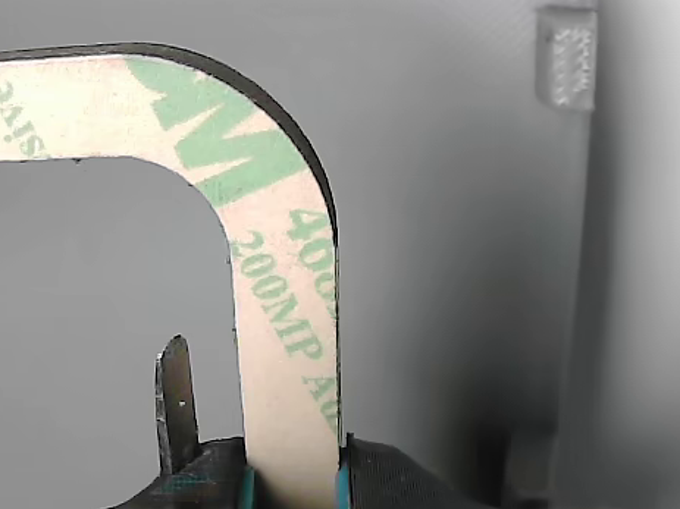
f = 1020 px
Between the spot at (x=636, y=178) and the spot at (x=491, y=62), the nearer to the camera turns out to be the spot at (x=491, y=62).
In camera coordinates, the spot at (x=657, y=178) has a depth of 20.6 cm.
Measured in 3D, the distance from the box floor at (x=425, y=79) to the spot at (x=37, y=286) is 8.9 cm.
